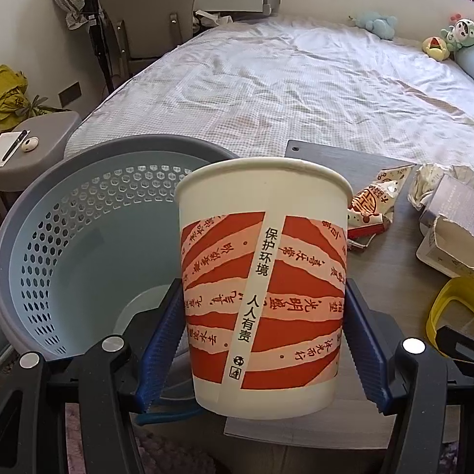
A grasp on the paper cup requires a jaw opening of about 2 in.
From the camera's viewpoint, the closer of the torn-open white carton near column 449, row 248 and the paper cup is the paper cup.
